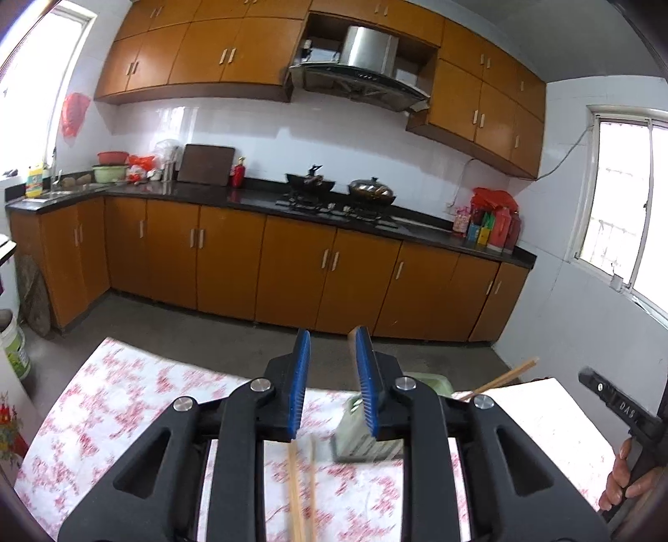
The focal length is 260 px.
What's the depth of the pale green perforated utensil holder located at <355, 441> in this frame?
1 foot
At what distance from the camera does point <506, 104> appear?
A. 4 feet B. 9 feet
A
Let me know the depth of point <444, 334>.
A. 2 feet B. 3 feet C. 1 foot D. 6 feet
D
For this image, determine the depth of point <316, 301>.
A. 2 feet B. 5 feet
B
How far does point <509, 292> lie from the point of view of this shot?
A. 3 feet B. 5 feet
B
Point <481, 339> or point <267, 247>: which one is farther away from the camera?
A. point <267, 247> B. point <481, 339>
B
